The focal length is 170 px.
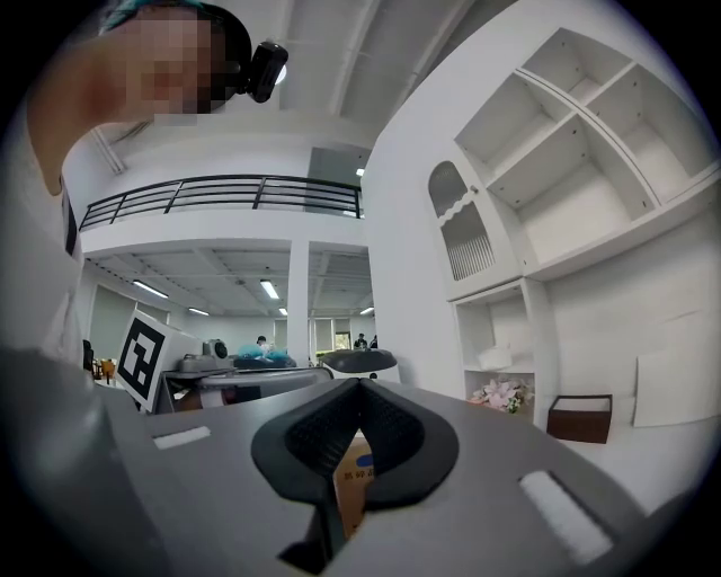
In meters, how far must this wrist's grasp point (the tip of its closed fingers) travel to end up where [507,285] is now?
0.541

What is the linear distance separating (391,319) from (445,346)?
708 mm

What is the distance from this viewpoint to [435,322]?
1.026 m

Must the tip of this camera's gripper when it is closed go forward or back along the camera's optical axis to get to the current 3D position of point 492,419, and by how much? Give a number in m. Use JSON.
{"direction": "back", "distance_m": 0.061}

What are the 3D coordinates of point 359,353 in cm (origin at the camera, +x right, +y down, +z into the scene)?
(-1.0, 44.1, 111.4)

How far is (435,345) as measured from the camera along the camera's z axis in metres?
1.010

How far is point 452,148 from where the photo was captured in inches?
21.96

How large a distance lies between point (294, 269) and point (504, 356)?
1896mm

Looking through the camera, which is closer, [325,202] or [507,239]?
[507,239]

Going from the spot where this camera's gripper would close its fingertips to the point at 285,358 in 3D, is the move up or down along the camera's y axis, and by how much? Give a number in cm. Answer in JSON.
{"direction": "down", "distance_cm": 39.0}

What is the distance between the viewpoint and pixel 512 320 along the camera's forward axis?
0.569m

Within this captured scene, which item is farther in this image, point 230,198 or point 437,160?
point 230,198

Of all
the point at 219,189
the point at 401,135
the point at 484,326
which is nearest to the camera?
the point at 484,326

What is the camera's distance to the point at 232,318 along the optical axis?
4.684 meters

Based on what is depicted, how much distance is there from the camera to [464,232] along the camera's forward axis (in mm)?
554

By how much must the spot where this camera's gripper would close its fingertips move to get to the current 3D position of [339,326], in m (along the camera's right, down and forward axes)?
(-0.613, 1.027, 4.654)

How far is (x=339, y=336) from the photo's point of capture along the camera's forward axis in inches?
184.23

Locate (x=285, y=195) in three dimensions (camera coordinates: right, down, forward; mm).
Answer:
(-1187, -1457, 2348)

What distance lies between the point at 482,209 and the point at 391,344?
1.378 metres

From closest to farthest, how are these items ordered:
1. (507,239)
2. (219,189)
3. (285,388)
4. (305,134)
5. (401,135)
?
(285,388) → (507,239) → (401,135) → (219,189) → (305,134)

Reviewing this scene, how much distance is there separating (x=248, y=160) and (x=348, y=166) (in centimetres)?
214.0

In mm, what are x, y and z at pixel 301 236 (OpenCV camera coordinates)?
(-742, -647, 1990)

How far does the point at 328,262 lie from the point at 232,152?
123.75 inches

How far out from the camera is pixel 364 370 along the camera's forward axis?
1.016 m

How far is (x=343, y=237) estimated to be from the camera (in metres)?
2.154

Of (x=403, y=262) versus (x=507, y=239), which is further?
(x=403, y=262)

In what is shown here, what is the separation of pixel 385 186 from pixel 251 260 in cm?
249.6
